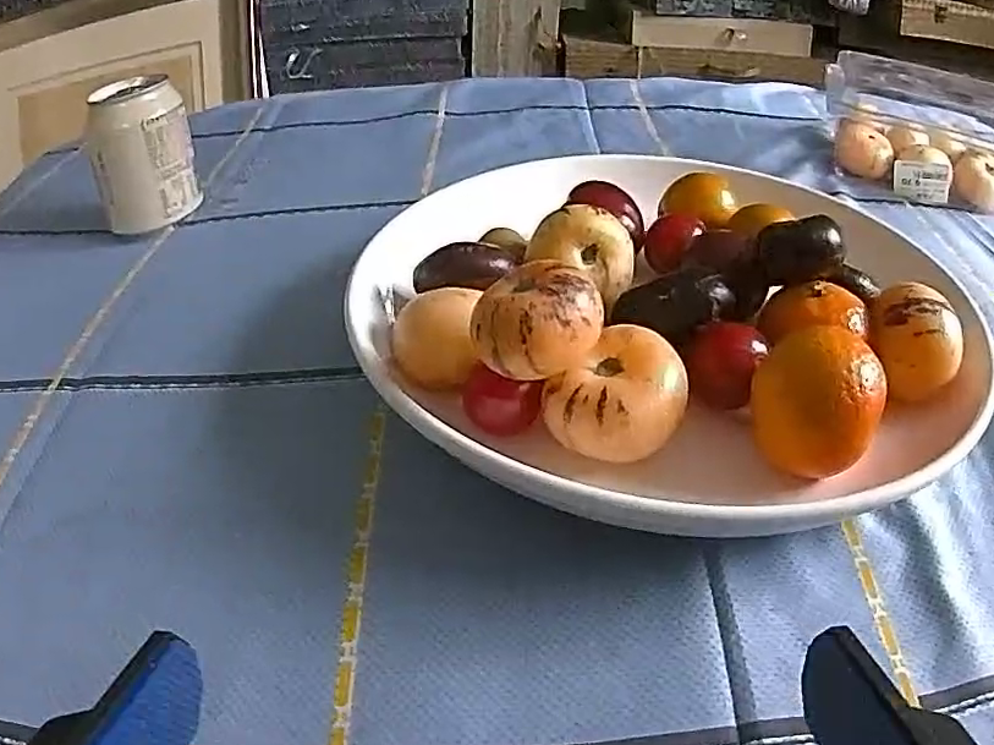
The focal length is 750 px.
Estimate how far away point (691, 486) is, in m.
0.231
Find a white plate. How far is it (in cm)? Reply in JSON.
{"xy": [707, 482], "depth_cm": 23.2}
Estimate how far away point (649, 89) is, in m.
0.578
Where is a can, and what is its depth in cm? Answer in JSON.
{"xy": [136, 119], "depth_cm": 36.6}
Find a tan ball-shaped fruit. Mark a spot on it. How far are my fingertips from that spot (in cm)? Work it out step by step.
Where the fingertips would meet: pixel (503, 620), depth ≈ 13.1 cm
Tan ball-shaped fruit: pixel (435, 356), depth ≈ 25.2 cm
Forward = object depth - fingertip depth = 25.2 - 13.1 = 12.1 cm
Right of the fingertips ≈ -2.3 cm
Down from the fingertips ≈ -5.8 cm
Straight-line distance = sqrt(forward^2 + right^2 + down^2) = sqrt(12.1^2 + (-2.3)^2 + (-5.8)^2) = 13.6 cm
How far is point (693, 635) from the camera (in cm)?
20.2
